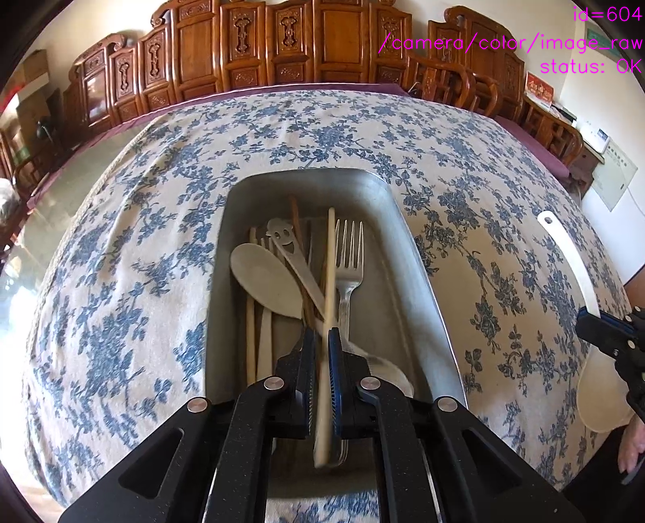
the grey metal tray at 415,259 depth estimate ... 14.3 cm.
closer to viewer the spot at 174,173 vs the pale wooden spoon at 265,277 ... The pale wooden spoon at 265,277.
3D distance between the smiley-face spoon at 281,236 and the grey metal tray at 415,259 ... 9.4 cm.
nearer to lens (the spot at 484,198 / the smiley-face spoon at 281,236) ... The smiley-face spoon at 281,236.
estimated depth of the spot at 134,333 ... 15.8 cm.
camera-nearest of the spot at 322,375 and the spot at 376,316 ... The spot at 322,375.
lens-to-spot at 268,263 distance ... 17.0 cm.
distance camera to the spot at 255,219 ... 20.3 cm.
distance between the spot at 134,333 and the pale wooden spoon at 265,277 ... 12.7 cm.
